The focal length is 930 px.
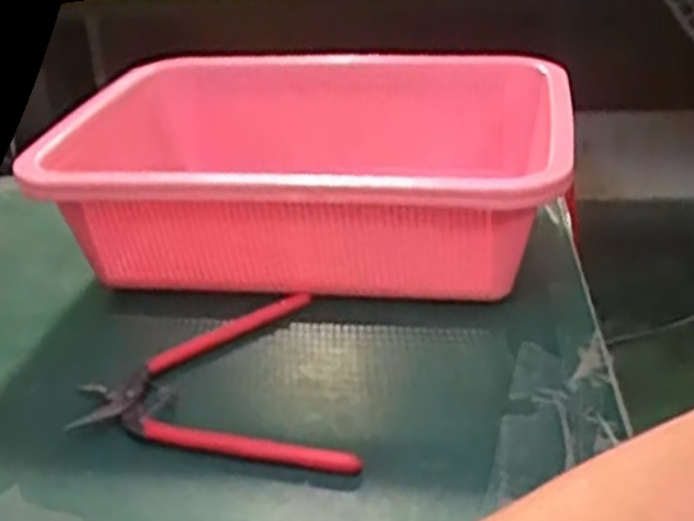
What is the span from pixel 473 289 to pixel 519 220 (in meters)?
0.05

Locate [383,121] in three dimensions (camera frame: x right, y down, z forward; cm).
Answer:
(2.4, -9.3, 62.3)

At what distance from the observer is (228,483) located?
1.315 ft

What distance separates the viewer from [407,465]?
403 millimetres

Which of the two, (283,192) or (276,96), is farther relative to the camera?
(276,96)

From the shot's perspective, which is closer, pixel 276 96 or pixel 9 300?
pixel 9 300

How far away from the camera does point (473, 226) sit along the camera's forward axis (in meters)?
0.46

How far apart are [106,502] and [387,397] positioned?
5.36 inches

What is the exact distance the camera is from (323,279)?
0.51 meters

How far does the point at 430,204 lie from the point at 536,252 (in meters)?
0.12

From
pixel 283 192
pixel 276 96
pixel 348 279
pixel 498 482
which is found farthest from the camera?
pixel 276 96

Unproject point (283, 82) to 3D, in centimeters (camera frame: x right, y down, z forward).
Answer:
(-4.2, -11.7, 61.8)

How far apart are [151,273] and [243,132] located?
161 mm

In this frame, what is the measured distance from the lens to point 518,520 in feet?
0.92

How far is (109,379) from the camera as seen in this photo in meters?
0.47

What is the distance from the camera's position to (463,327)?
1.628ft

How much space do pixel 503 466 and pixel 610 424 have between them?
5.8 cm

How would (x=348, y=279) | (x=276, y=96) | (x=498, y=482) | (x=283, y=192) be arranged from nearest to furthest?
(x=498, y=482) < (x=283, y=192) < (x=348, y=279) < (x=276, y=96)

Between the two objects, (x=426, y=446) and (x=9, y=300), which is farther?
(x=9, y=300)

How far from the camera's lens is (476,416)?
1.413 ft

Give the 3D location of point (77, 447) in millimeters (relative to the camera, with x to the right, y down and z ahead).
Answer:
(-121, 84, 424)

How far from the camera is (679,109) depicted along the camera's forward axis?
2.23m

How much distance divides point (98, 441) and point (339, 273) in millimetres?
154
